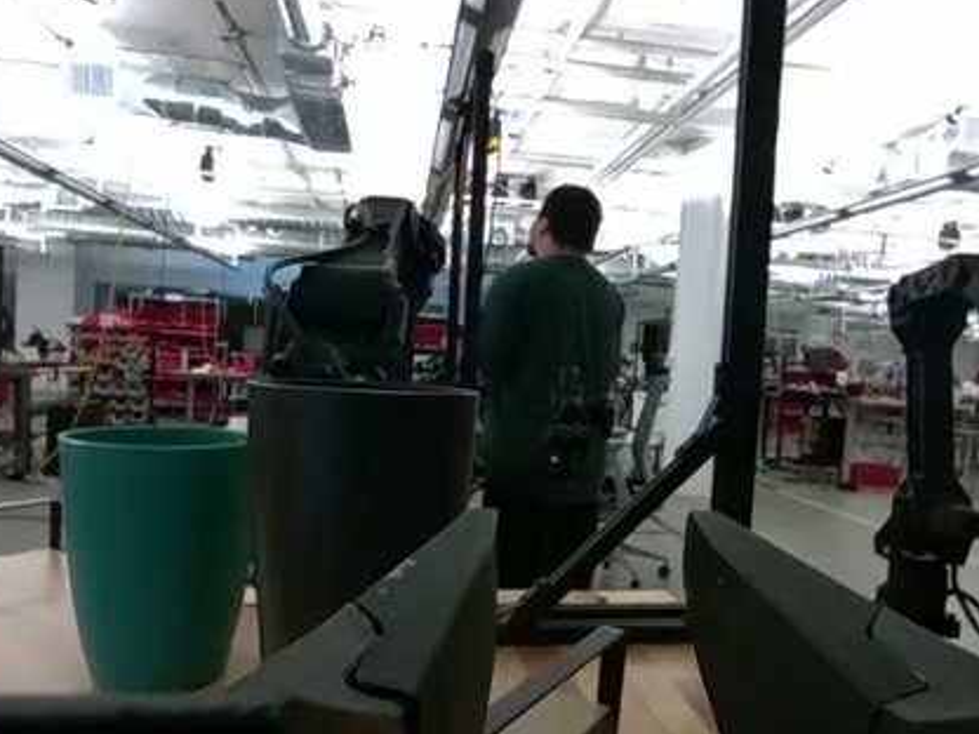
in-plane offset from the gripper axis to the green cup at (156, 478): left: 0.16 m, down: 0.07 m
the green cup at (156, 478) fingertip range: 0.24 m
